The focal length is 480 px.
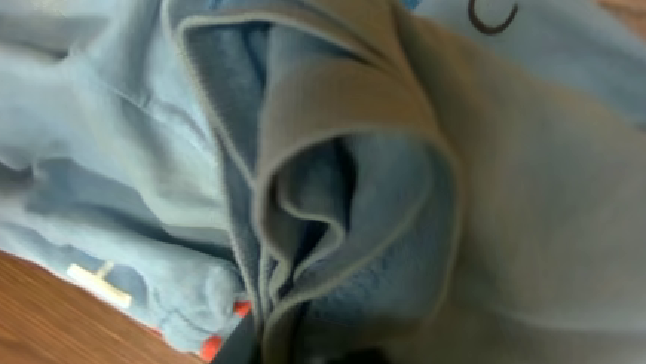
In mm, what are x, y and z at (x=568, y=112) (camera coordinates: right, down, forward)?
(73, -21, 145)

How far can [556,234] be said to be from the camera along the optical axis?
147mm

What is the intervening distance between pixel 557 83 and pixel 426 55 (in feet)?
0.134

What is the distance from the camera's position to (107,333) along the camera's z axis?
229 mm

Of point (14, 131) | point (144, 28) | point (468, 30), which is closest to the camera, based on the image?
point (468, 30)

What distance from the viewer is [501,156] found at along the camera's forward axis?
0.474 feet

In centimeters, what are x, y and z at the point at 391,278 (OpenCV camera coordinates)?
(1.1, 1.6, 8.3)

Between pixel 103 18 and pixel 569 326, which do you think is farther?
pixel 103 18

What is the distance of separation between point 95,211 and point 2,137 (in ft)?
0.179

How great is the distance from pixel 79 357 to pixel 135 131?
0.134 m

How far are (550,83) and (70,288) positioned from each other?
8.77 inches

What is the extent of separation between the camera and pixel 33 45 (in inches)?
7.21

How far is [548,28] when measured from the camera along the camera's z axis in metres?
0.139

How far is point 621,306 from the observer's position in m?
0.146

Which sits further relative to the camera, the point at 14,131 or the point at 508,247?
the point at 14,131

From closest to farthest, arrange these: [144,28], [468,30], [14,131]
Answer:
[468,30] → [144,28] → [14,131]

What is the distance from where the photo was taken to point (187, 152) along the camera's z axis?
0.571ft

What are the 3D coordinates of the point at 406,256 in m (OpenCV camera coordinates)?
(0.014, 0.012, 0.083)

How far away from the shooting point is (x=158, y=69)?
168mm

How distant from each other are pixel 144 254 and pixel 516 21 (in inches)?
6.07

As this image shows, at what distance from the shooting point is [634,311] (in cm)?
14.6

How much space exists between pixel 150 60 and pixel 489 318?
0.142 meters

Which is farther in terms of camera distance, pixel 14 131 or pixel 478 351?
pixel 14 131
